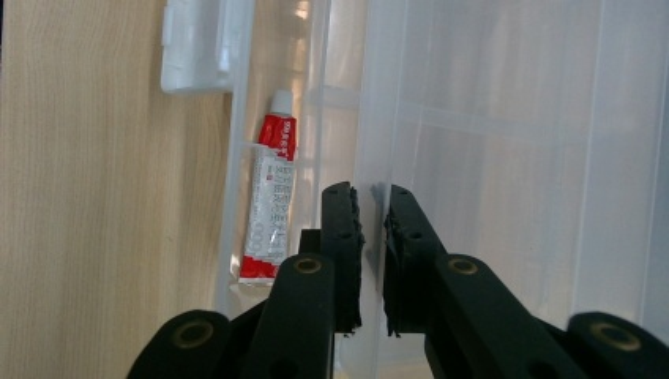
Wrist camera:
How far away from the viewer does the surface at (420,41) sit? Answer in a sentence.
The surface at (420,41) sits about 9.3 in away.

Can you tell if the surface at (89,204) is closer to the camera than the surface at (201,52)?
no

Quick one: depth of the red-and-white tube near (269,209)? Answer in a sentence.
I'd estimate 8.6 in.

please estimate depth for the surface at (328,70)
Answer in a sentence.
It's about 9.9 in away.

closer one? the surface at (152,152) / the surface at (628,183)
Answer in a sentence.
It looks like the surface at (152,152) is nearer.

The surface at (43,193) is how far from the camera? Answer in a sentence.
The camera is 7.9 in from the surface at (43,193).

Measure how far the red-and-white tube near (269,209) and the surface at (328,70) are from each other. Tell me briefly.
Around 4.4 in, point to point.

